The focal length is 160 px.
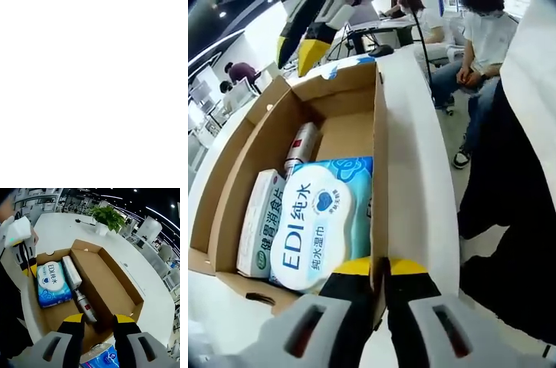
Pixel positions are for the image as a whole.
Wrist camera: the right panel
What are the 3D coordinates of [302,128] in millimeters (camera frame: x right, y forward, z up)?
(-115, 241, 92)

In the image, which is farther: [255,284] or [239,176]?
[239,176]

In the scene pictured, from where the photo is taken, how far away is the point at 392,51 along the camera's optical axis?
445mm

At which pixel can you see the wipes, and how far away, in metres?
[322, 222], 0.119 metres

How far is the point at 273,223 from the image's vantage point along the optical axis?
148 millimetres

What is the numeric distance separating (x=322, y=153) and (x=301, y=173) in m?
0.100

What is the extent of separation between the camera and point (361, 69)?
0.199m

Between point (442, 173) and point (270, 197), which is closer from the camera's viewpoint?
point (270, 197)

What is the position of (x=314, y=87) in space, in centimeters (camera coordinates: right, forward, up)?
(-9.5, 22.4, 16.0)

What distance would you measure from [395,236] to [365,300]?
11.0cm

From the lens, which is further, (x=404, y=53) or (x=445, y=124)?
(x=445, y=124)

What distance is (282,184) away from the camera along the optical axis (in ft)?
0.554

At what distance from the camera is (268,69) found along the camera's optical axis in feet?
8.255

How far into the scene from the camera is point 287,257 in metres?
0.111

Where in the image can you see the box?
(378, 162)

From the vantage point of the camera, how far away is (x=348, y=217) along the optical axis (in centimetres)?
11.9

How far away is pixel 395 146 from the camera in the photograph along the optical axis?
0.726 ft

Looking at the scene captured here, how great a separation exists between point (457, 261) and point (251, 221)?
21.6cm

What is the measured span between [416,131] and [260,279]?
0.275 meters
